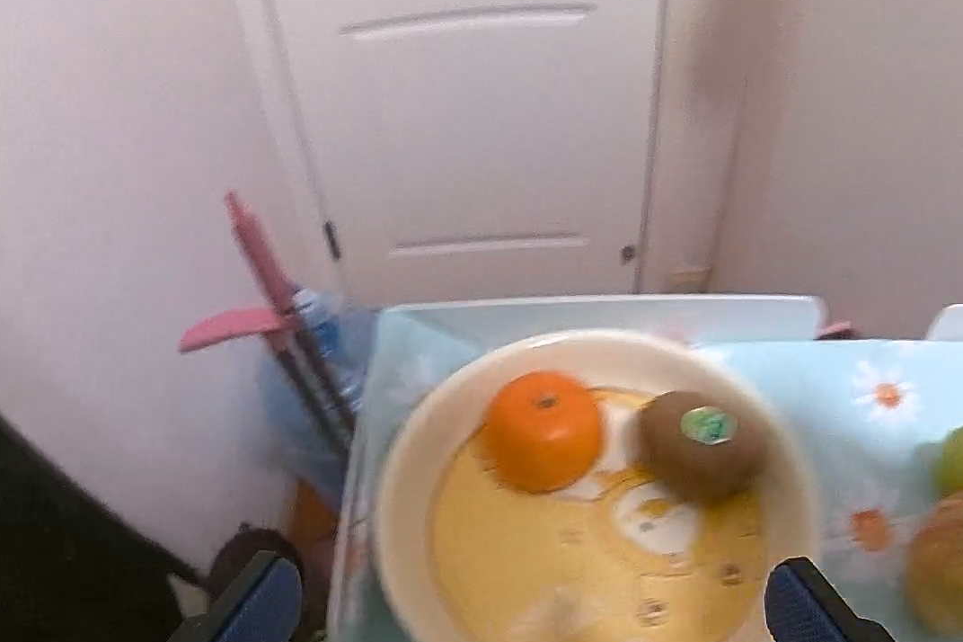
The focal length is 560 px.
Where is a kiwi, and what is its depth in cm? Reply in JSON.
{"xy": [697, 444], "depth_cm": 24.3}
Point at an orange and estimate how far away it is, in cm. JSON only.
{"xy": [542, 436], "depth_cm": 24.3}
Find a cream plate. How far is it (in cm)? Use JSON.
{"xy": [631, 363], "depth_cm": 29.8}
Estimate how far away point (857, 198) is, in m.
0.66
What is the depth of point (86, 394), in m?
0.51
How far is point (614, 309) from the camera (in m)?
0.31
